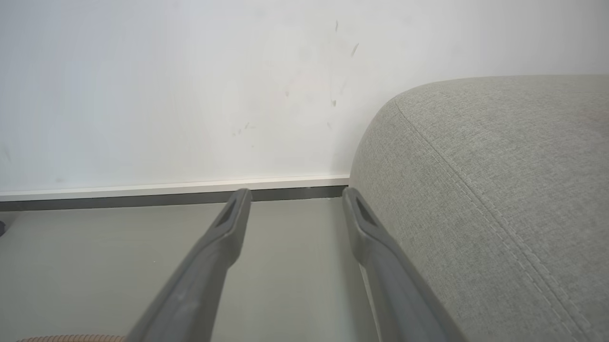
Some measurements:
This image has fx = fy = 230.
How far off is the seat @ 499,190 from the surface at 536,233 in cm? Answer: 3.5
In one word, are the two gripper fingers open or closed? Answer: Open
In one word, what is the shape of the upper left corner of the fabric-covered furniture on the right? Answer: Rounded
The baseboard @ 167,188 closer than 120 cm to the lens? Reply YES or NO. Answer: YES.
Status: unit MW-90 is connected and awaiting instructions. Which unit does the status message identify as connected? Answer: The connected unit is MW-90.
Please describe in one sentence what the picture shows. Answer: The picture shows two grey gripper fingers above a grey floor, with a marked white wall behind them and a piece of grey upholstered furniture on the right.
quick q: the surface at 387,122 under 48 cm from the cam? Reply YES or NO. Answer: YES.
